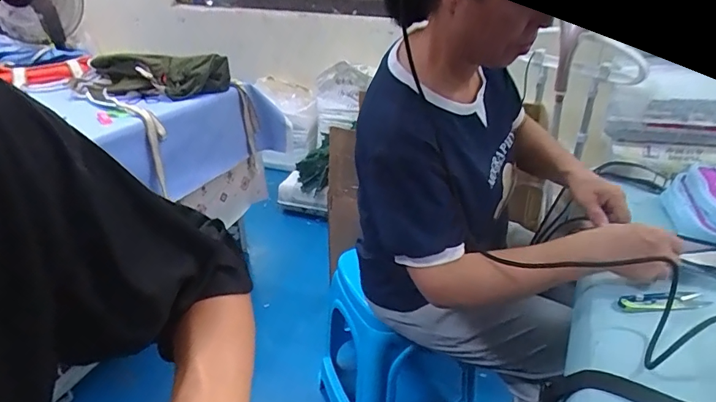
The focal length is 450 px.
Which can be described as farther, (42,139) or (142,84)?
(142,84)

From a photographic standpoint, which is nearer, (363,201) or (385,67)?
(385,67)

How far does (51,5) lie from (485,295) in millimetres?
2314

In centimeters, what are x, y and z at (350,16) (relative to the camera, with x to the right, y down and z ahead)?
(-3.7, -88.5, 217.5)

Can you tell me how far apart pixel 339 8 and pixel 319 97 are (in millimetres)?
462

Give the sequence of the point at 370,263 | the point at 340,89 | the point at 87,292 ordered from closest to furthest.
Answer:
the point at 87,292, the point at 370,263, the point at 340,89

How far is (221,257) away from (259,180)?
4.613 feet

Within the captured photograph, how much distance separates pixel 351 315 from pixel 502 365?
0.398 meters

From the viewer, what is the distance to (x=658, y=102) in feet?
4.404

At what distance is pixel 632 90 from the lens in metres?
1.349

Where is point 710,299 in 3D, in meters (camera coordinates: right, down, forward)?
(0.436, 0.122, 0.560)

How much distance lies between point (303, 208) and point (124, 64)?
1016 millimetres

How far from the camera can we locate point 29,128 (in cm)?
24.1

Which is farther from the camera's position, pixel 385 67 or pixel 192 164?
pixel 192 164

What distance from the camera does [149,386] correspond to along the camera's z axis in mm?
1414

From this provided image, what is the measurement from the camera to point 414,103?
641mm

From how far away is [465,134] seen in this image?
0.645m

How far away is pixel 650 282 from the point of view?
0.575 meters

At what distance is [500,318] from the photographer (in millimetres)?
772

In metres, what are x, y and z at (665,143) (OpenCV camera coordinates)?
(0.939, -0.175, 1.383)

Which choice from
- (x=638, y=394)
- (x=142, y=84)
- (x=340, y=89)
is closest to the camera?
(x=638, y=394)

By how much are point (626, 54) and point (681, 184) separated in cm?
72.2

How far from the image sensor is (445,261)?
59.9 cm
